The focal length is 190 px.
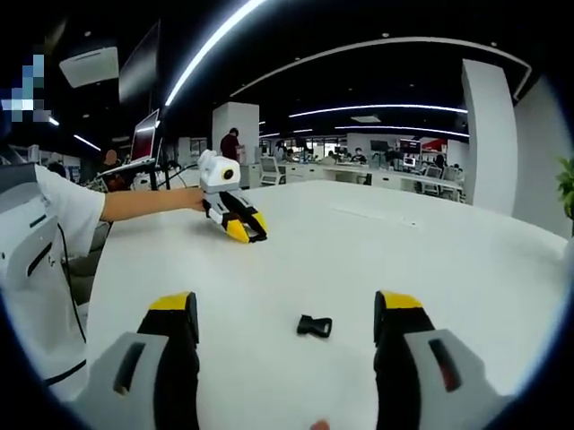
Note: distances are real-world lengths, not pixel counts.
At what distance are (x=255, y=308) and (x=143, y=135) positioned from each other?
1.022m

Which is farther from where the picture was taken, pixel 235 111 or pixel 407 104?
pixel 235 111

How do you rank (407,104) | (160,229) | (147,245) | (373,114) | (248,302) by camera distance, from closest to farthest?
1. (248,302)
2. (147,245)
3. (160,229)
4. (407,104)
5. (373,114)

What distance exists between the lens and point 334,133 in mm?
5092

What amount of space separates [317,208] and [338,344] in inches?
18.57

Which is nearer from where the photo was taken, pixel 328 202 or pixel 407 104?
pixel 328 202

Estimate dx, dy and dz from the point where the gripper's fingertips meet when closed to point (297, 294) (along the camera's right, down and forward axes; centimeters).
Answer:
(0.1, 3.5, 7.4)

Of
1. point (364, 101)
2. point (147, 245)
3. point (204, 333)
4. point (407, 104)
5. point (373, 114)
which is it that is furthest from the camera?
point (373, 114)

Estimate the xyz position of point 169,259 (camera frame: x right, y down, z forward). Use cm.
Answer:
(-18.8, 7.2, 25.8)

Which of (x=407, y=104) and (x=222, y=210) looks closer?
(x=222, y=210)

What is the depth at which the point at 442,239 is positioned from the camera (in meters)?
0.325

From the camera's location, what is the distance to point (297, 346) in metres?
0.131

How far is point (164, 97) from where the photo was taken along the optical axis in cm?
321.2

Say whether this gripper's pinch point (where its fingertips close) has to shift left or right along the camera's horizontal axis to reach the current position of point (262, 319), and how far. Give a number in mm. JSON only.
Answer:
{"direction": "left", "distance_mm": 35}

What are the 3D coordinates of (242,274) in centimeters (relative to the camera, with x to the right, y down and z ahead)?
(-5.8, 7.9, 23.7)

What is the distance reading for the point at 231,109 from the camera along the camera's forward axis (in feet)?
14.650

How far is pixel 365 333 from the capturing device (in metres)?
0.137

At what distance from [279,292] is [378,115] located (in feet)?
18.838

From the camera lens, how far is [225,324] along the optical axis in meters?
0.151

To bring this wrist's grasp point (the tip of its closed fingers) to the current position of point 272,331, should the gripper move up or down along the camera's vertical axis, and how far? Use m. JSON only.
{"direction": "down", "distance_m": 0.050}

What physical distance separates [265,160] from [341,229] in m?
3.422

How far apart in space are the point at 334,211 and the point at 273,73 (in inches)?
151.84

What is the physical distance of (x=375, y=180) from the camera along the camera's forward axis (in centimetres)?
233.0

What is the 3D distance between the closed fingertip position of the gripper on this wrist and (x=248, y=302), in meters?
0.087

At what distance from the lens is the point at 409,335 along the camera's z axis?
0.187 feet

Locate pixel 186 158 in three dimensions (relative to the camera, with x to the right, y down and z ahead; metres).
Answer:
(-2.961, -1.688, 4.907)

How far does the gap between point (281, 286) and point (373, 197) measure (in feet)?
2.250
